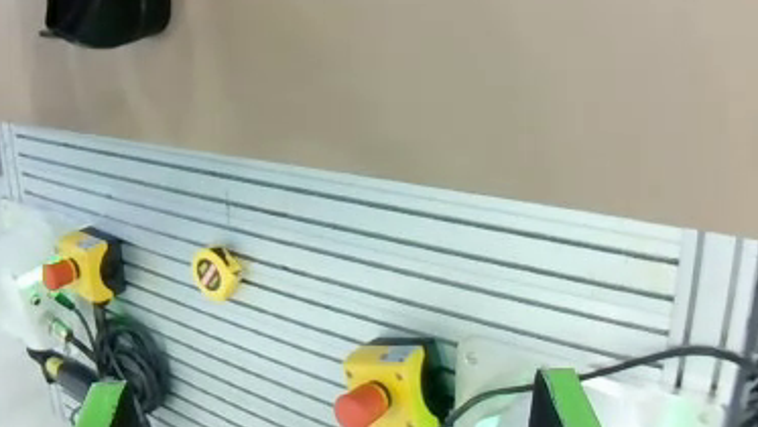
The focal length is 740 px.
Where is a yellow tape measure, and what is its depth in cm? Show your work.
Position in the image: (216, 273)
Edges: (205, 249), (229, 298)
Span in the image = √((229 − 205)² + (298 − 249)²) = 55 px
Physical span ≈ 6.2 cm
Depth = focal length × physical span / span in the image = 740 × 6.2 / 55 = 83.4 cm
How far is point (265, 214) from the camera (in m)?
0.78
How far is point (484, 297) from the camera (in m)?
0.63
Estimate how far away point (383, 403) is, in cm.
63.2
